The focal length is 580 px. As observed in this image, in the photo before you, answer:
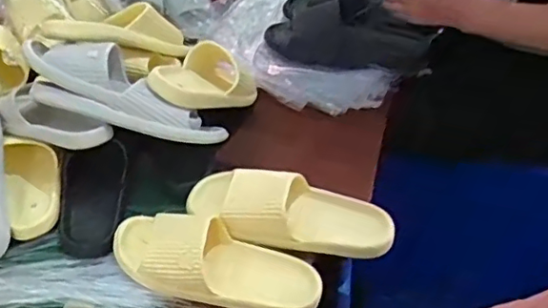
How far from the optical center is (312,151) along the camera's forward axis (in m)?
1.074

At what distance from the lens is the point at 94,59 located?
30.61 inches

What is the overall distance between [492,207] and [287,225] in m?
0.551

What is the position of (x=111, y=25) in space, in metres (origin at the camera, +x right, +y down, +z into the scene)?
(-0.258, -0.203, 0.896)

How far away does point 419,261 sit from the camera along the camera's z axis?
124.6 cm

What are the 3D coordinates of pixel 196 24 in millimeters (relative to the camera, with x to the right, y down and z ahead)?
(-150, -241, 1097)

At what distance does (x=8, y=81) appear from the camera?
933mm

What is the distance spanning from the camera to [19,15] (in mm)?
994

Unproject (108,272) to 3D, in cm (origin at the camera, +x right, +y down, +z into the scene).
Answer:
(-21.7, 15.4, 72.0)

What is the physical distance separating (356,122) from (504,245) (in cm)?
40.4

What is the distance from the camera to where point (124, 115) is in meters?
0.780

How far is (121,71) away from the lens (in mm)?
863

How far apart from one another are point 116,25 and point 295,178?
14.90 inches

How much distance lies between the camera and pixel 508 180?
1134mm

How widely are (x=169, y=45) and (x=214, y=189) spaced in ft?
0.966

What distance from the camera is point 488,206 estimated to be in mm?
1163

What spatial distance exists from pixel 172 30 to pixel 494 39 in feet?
1.642

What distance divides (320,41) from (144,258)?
52.7 cm
